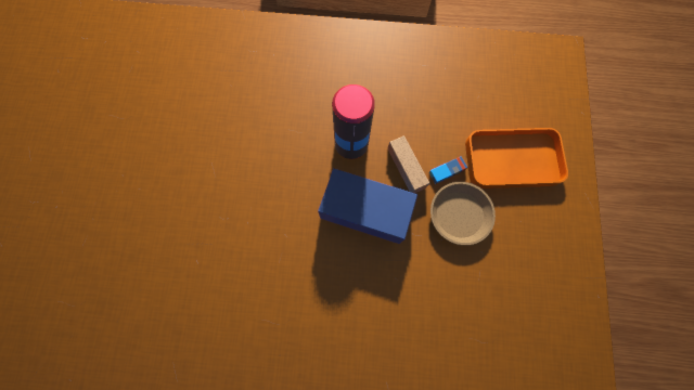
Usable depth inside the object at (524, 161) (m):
0.017
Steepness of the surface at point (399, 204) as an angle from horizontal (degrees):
0
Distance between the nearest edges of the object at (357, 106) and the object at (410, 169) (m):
0.030
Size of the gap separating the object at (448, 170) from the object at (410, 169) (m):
0.016
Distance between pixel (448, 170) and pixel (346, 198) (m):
0.168
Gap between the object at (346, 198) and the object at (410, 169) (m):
0.012
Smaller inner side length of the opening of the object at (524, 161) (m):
0.084
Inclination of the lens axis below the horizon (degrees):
75
